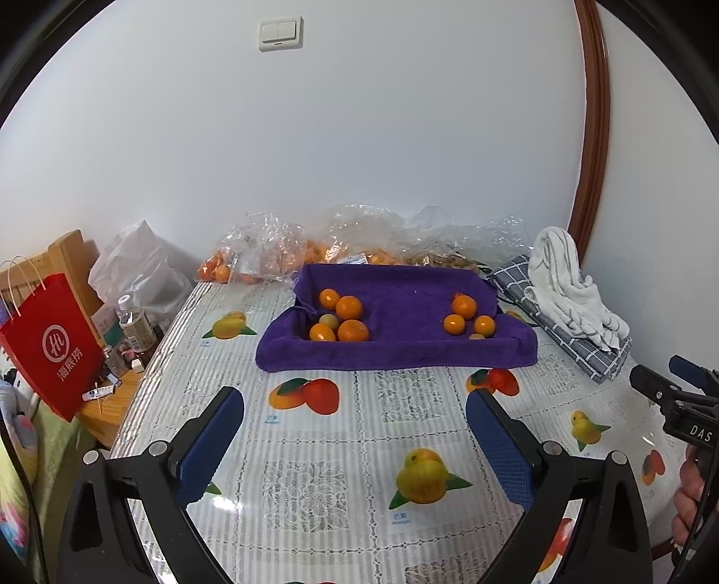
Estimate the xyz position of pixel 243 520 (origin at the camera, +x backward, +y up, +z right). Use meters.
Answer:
(-0.183, -0.190, -0.102)

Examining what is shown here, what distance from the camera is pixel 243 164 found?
493 mm

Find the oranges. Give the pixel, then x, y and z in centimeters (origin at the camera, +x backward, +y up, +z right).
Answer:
[348, 308], at (-40.2, 0.6, -1.0)

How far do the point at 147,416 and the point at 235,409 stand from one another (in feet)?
0.914

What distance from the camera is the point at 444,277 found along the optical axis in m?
0.506

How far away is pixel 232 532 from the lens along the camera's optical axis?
0.171 metres

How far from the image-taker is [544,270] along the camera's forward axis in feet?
1.591

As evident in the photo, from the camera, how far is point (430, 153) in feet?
1.655

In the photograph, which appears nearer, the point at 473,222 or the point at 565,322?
the point at 565,322

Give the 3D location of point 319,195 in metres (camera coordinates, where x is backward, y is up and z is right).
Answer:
(-0.547, 0.249, -0.076)

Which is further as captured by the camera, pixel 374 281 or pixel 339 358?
pixel 374 281

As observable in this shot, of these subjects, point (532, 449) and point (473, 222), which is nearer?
point (532, 449)

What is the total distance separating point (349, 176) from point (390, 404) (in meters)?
0.452

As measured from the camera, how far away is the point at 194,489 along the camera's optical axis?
0.060m

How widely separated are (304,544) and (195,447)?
192 mm

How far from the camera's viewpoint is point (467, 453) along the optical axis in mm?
252

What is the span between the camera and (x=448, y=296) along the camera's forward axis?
48.7 centimetres

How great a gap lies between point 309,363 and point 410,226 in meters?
0.353

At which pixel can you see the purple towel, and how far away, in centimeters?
[405,351], 34.0 centimeters

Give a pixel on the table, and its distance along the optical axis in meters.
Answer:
(342, 454), 0.254 meters
